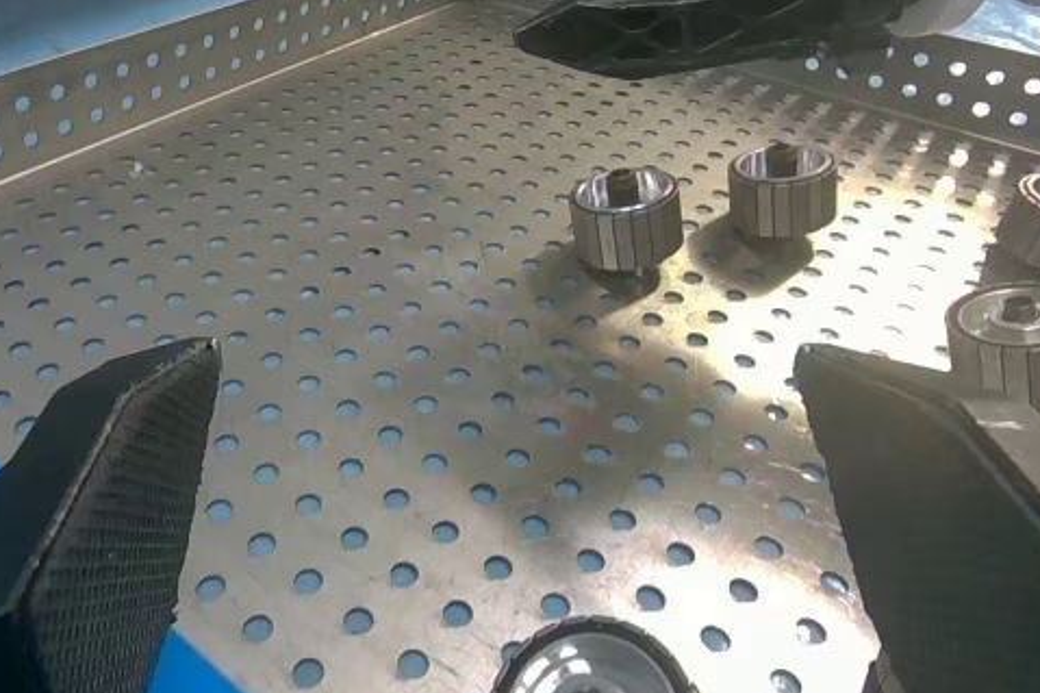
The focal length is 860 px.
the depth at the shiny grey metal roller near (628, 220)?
Around 27.4 centimetres.

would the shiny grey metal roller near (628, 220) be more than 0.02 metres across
Yep.

